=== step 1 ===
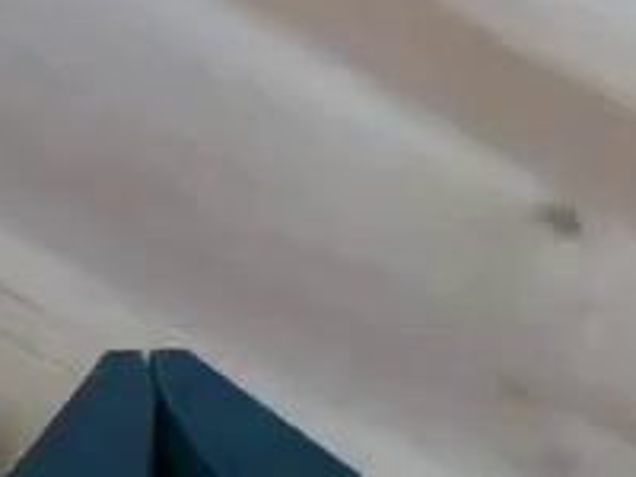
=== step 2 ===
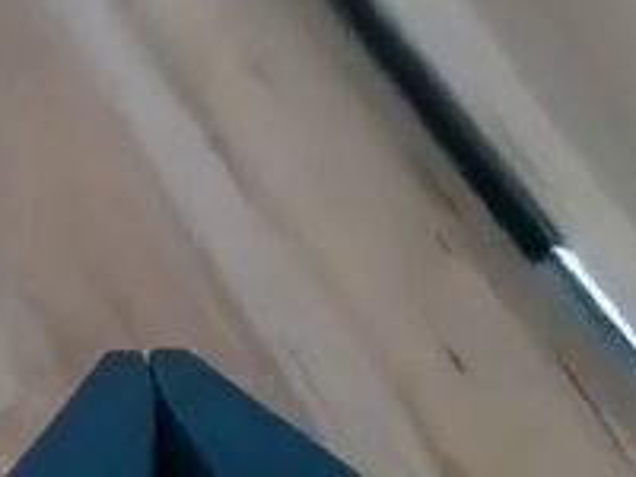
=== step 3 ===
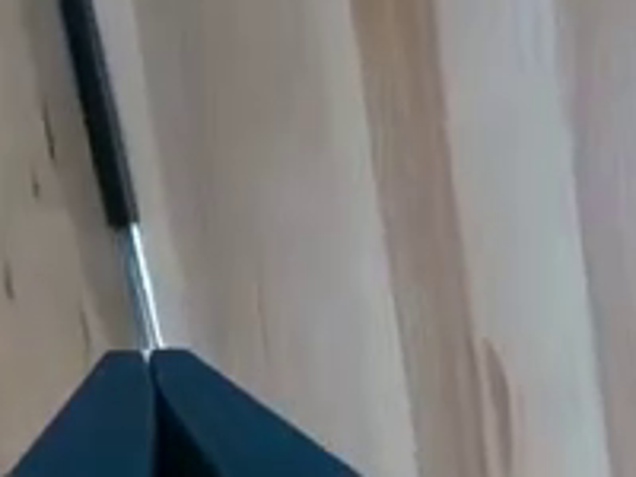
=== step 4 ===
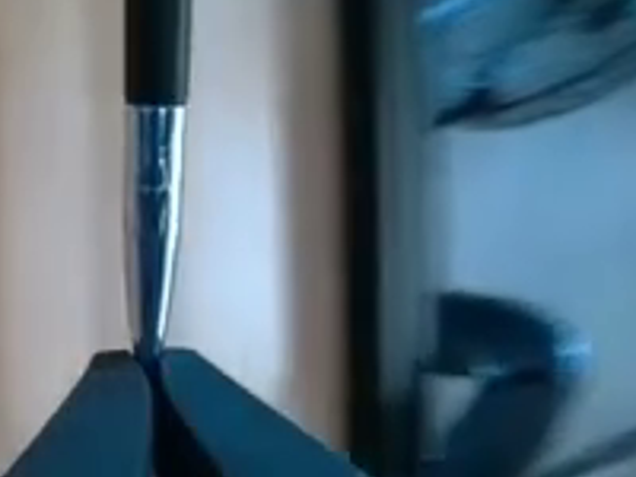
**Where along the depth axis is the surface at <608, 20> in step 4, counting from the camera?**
About 174.4 cm

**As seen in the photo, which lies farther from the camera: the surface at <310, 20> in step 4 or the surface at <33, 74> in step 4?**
The surface at <310, 20> in step 4

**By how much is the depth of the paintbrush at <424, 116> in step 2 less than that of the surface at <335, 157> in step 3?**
4.0 cm

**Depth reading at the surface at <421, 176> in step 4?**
About 33.2 cm

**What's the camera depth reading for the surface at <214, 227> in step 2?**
About 17.2 cm

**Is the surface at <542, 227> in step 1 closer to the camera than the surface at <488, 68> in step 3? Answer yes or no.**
Yes

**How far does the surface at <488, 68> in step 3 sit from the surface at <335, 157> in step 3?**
About 3.7 cm

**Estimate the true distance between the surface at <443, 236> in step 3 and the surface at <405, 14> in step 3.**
About 4.6 cm

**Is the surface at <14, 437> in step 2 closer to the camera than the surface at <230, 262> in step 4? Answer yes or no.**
Yes

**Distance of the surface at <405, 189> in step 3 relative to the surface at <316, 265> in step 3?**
About 2.4 cm

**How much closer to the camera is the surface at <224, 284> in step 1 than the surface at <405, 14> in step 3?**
6.3 cm

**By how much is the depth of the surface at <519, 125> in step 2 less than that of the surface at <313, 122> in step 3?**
3.7 cm

